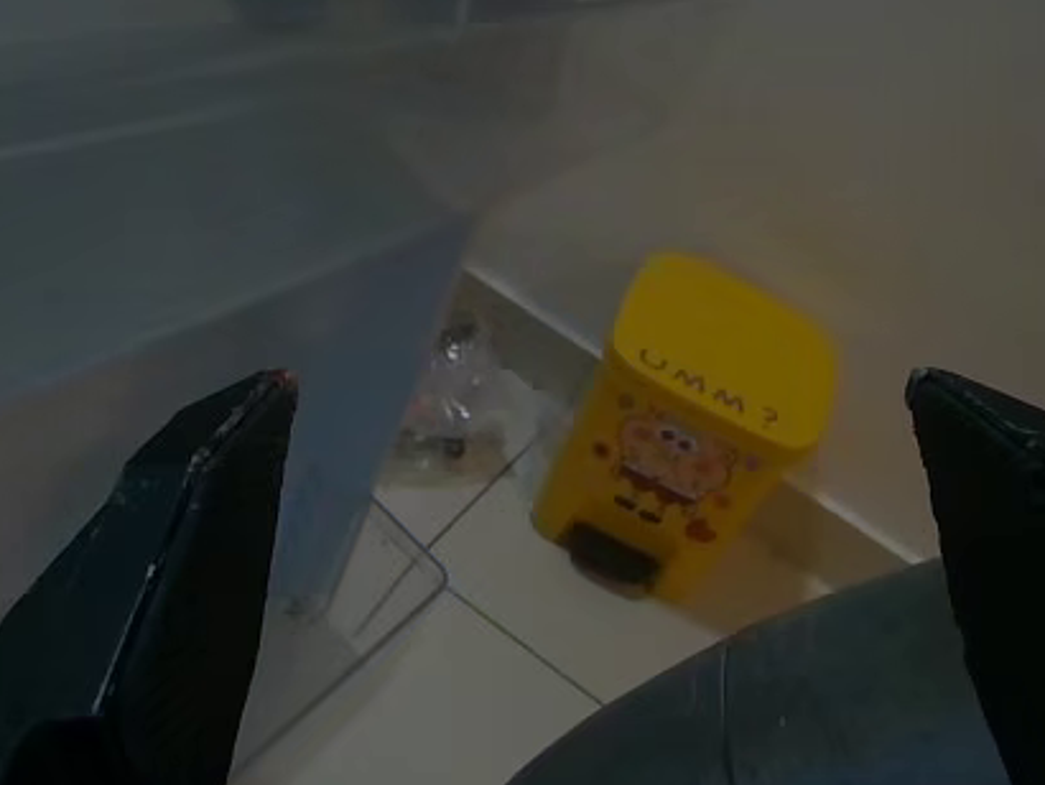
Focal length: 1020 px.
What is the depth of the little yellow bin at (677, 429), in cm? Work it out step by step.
Real size ≈ 20.1 cm
Opposite edges: (590, 392), (784, 476)
Apparent size = √((784 − 590)² + (476 − 392)²) = 211 px
Distance from the camera = focal length × real size ÷ apparent size = 1020 × 20.1 ÷ 211 = 97.2 cm
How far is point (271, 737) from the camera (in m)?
0.84
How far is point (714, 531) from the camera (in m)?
1.03
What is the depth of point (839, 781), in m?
0.29
